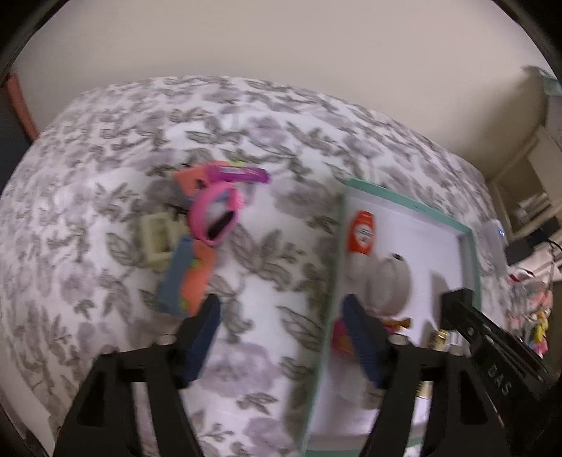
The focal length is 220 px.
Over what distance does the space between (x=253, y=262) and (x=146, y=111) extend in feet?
1.19

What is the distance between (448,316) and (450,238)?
0.434ft

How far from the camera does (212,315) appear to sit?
96 millimetres

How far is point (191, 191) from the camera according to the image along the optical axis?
0.601ft

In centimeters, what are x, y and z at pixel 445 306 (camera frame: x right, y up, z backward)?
(20.7, -8.1, -20.2)

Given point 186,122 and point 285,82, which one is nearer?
point 186,122

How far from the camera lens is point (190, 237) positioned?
184 millimetres

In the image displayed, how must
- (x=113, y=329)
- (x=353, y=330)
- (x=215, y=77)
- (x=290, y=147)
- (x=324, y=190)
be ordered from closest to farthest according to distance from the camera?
(x=353, y=330), (x=113, y=329), (x=324, y=190), (x=290, y=147), (x=215, y=77)

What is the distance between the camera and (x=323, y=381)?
0.17m

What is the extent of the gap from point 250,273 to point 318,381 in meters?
0.12

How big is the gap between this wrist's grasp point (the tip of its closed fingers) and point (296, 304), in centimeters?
7.6

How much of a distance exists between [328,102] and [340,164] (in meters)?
0.18

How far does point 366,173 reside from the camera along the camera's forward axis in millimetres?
283

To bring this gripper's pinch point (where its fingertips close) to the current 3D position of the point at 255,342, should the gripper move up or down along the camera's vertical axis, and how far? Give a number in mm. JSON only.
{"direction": "down", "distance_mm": 57}

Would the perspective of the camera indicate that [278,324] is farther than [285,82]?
No

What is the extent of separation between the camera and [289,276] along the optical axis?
0.21 meters

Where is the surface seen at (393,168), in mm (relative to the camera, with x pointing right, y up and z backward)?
(182, 117, -299)

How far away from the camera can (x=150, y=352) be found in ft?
0.21

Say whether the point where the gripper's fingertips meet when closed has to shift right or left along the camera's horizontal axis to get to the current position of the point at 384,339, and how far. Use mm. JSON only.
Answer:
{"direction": "right", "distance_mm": 42}

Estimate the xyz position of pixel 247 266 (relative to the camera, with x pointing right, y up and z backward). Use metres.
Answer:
(-0.032, -0.025, -0.210)

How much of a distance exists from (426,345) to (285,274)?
192mm

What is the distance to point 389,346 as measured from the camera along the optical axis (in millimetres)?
68

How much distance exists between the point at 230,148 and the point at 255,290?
192mm

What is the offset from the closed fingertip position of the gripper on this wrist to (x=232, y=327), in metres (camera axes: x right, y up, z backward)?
(-0.043, -0.044, -0.054)

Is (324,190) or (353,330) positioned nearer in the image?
(353,330)

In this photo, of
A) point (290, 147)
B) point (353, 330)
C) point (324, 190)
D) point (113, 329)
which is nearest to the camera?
point (353, 330)

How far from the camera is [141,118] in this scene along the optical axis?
28.8 cm
